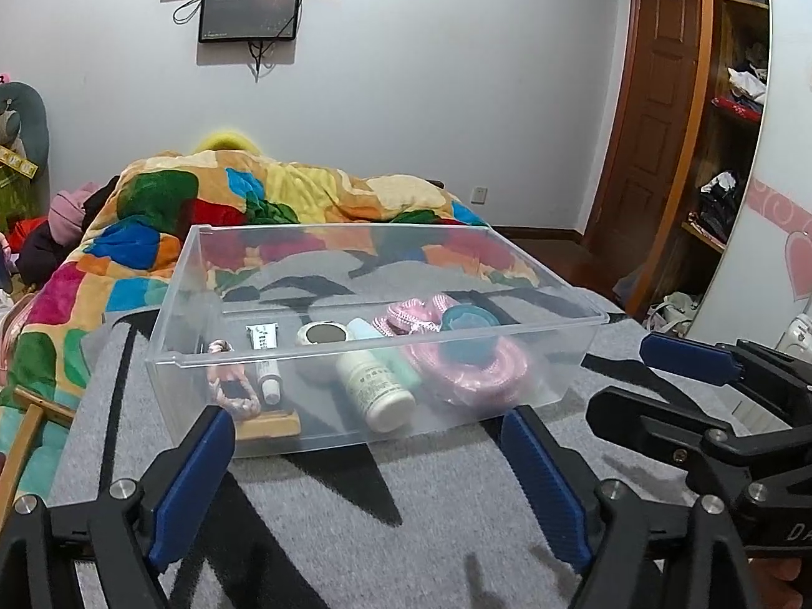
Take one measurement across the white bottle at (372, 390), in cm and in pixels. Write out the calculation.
Physical size ≈ 2.5 cm
Opposite edges: (352, 404), (394, 375)
Size in pixels = √((394 − 352)² + (404 − 375)²) = 51 px
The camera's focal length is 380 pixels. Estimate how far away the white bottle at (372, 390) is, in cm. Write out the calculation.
Distance from the camera = focal length × physical size ÷ size in pixels = 380 × 2.5 ÷ 51 = 18.6 cm
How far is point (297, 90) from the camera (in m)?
1.450
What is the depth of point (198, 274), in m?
0.254
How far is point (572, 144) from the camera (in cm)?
196.8
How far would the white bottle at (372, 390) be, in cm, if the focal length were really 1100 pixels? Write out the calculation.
Distance from the camera = focal length × physical size ÷ size in pixels = 1100 × 2.5 ÷ 51 = 53.9 cm
